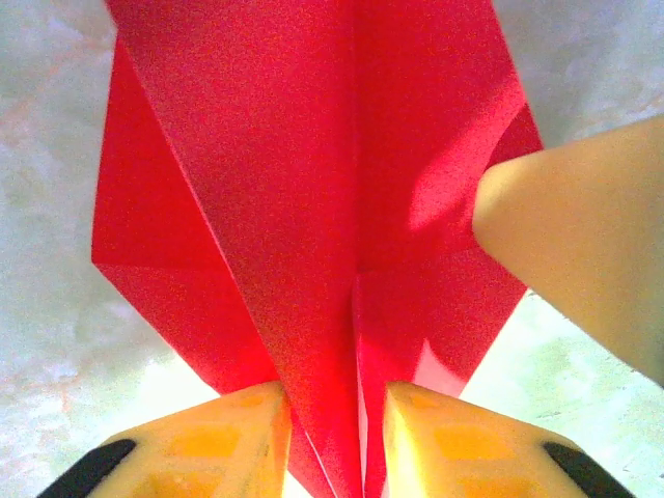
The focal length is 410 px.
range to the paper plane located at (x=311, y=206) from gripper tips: 0.040 meters
